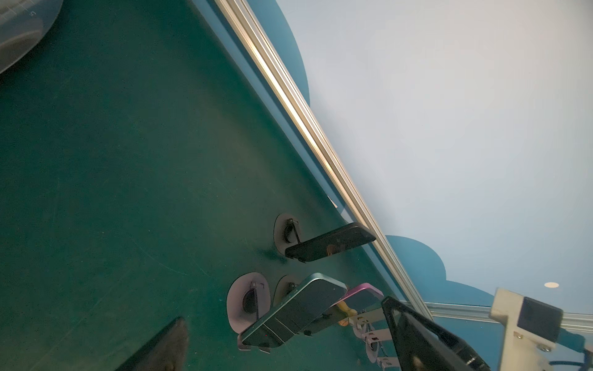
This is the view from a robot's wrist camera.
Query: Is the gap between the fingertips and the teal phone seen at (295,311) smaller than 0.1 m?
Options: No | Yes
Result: No
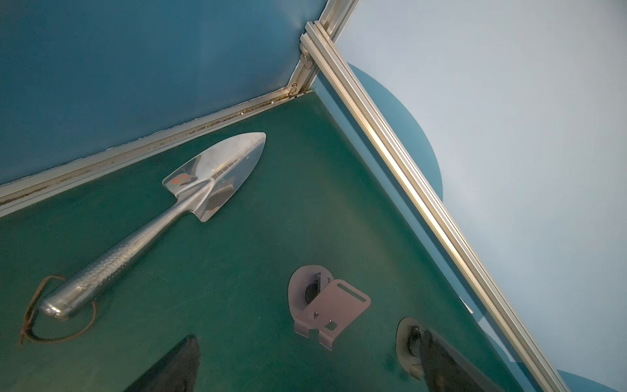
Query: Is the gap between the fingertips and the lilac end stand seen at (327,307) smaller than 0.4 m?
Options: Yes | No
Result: Yes
